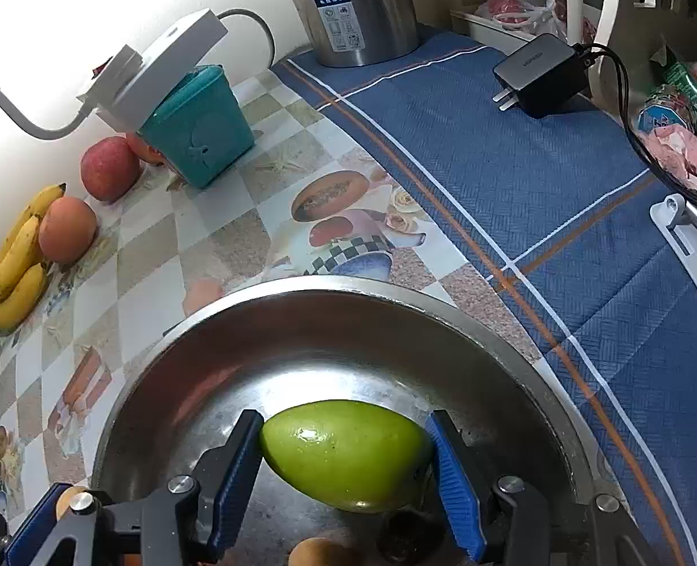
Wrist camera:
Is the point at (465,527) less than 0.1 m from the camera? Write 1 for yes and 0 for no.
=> 1
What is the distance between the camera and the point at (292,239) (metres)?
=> 0.214
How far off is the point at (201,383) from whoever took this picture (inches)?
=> 6.6
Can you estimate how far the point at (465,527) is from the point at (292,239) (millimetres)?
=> 183
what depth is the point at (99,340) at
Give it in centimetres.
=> 22.4
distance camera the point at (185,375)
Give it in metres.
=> 0.164
